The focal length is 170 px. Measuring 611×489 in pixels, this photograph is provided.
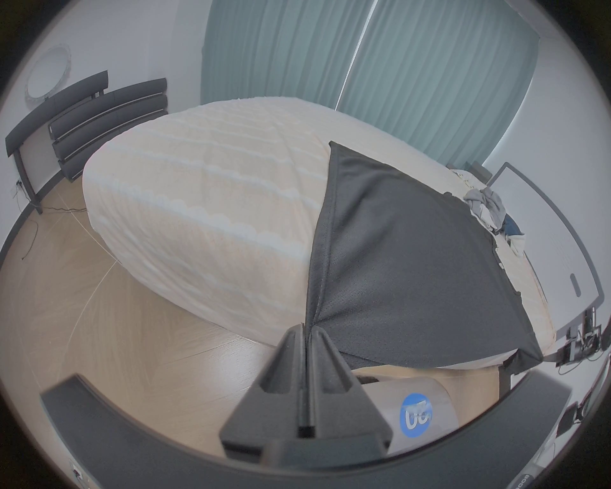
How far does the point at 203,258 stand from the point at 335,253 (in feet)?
0.473

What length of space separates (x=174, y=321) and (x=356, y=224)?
0.583 meters

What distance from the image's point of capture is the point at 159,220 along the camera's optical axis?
156 millimetres

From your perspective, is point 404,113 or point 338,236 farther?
point 404,113

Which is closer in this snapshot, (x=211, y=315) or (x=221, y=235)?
(x=221, y=235)

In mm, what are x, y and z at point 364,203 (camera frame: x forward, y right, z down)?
(224, 84, -58)

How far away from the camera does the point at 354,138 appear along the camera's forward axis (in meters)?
0.502

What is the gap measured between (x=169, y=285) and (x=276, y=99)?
102.9 centimetres

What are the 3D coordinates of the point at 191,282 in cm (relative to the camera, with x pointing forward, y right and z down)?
(21.8, -17.2, 5.8)

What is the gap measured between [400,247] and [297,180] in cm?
16.7

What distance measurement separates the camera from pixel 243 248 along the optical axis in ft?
0.524

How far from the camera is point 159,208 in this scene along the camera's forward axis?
15.5 cm

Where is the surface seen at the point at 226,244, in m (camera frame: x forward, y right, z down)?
(0.159, -0.080, -0.001)

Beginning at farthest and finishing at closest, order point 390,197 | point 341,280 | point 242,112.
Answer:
point 242,112, point 390,197, point 341,280

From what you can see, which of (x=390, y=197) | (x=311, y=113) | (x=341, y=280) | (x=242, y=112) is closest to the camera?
(x=341, y=280)

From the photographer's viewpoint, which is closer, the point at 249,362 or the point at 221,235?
the point at 221,235

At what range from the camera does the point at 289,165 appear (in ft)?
0.813

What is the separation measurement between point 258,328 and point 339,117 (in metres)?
1.034

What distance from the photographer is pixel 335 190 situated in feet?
0.734

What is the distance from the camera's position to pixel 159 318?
39.4 centimetres

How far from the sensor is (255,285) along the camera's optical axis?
0.174m

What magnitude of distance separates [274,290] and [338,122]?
0.793 meters

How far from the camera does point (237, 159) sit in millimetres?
228
